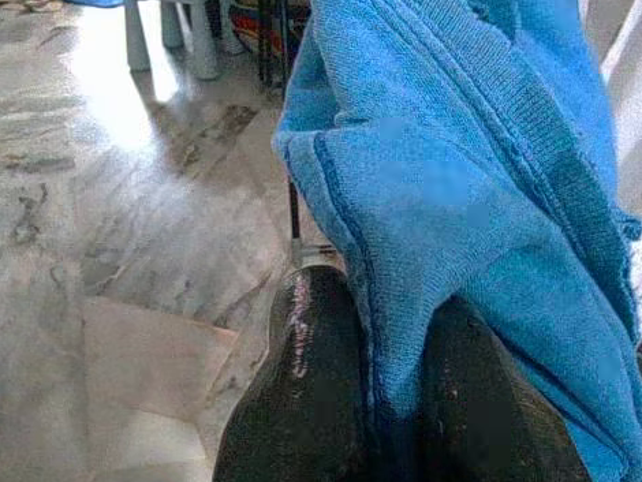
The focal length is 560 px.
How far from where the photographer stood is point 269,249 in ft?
4.16

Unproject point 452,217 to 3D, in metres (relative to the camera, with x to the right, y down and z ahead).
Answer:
(0.019, -0.003, 0.080)

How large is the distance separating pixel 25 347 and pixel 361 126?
112.1cm

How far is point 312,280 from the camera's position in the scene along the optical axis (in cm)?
8.0

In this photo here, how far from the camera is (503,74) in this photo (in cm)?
10.9

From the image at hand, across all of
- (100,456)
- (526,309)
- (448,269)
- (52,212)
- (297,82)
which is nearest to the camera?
(448,269)

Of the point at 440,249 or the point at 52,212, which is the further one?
the point at 52,212

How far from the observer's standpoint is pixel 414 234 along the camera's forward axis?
75mm

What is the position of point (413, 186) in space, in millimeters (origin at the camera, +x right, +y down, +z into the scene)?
(14, -8, 81)

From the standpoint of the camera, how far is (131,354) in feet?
3.38

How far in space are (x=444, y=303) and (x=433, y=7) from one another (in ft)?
0.20

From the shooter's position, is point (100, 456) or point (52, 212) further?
point (52, 212)

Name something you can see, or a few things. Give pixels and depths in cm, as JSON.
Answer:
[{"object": "blue shirt", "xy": [474, 215], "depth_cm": 8.3}]

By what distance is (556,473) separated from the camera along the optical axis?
0.06 metres

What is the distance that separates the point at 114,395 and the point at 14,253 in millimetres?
474

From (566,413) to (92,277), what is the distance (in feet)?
3.94

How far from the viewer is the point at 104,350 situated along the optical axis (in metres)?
1.03

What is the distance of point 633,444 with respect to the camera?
0.347 feet
